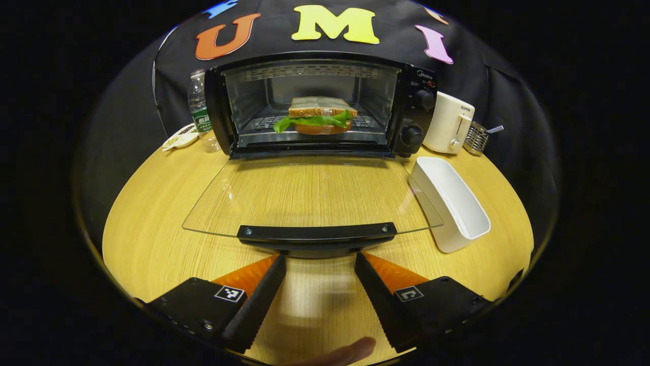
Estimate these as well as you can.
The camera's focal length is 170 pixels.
How do the spot at (230, 265) and the spot at (236, 185) compare, which is closer to the camera?
Answer: the spot at (230, 265)
I need to know: is the spot at (399, 149) nearer the camera than the spot at (381, 211) is? Write 1 for yes and 0 for no.
Answer: 0
Which sits in front relative to the camera, the spot at (436, 145) or the spot at (273, 72)?
Answer: the spot at (273, 72)
Give the depth of the spot at (344, 264) relative to the camera. Give it in m.
Answer: about 0.145 metres
Judging from the image, how far is the spot at (236, 185) from the spot at (399, 149)? Give it in m.
Answer: about 0.261 metres
